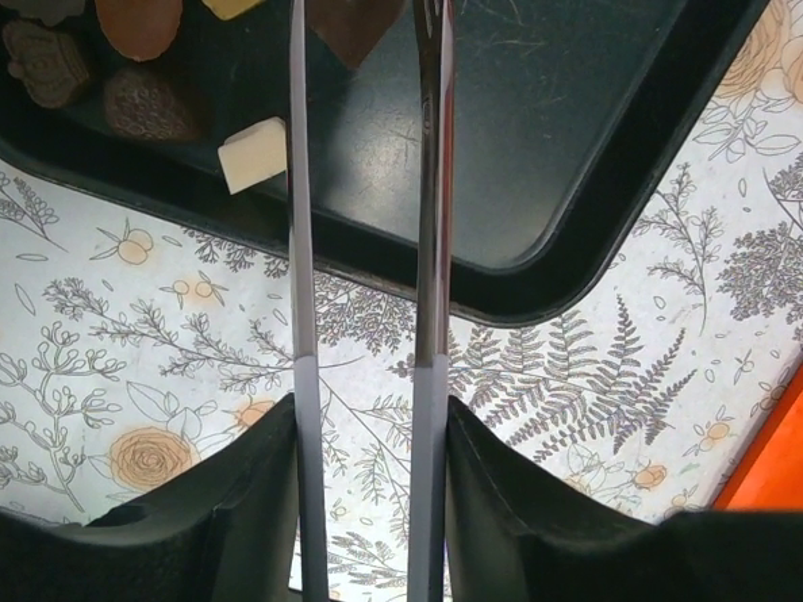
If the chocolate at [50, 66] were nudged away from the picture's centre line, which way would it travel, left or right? left
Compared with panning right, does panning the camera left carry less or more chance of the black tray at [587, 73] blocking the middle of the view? less
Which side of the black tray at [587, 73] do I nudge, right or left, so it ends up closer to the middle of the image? right
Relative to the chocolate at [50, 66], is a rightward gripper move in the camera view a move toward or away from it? away from
